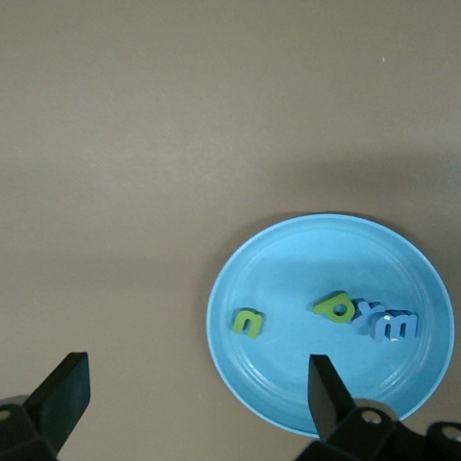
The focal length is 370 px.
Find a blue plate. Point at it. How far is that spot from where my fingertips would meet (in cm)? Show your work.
Where the fingertips would meet: at (198, 375), depth ≈ 16.4 cm
Blue plate: at (307, 258), depth ≈ 32.3 cm
Forward = object depth − fingertip depth = 32.3 − 16.4 = 15.9 cm
Right of the fingertips ≈ 8.5 cm
Down from the fingertips ≈ -4.1 cm
Distance = √(forward² + right² + down²) = √(15.9² + 8.5² + (-4.1)²) = 18.5 cm
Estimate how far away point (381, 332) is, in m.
0.31
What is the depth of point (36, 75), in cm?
34.0
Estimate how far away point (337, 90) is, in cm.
29.9
